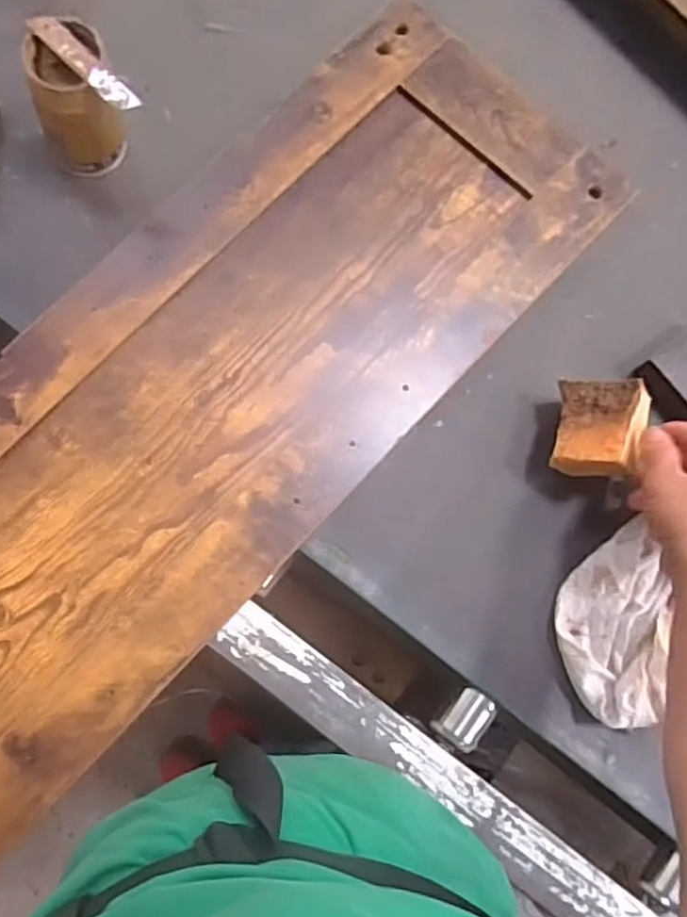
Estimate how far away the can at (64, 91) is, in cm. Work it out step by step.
Endpoints: (49, 17), (98, 175)
Real span: about 13.1 cm
Apparent span = sqrt((98 - 49)^2 + (175 - 17)^2) = 165 px
Focal length: about 660 px
Distance from the camera = focal length * real span / apparent span = 660 * 13.1 / 165 = 52.4 cm
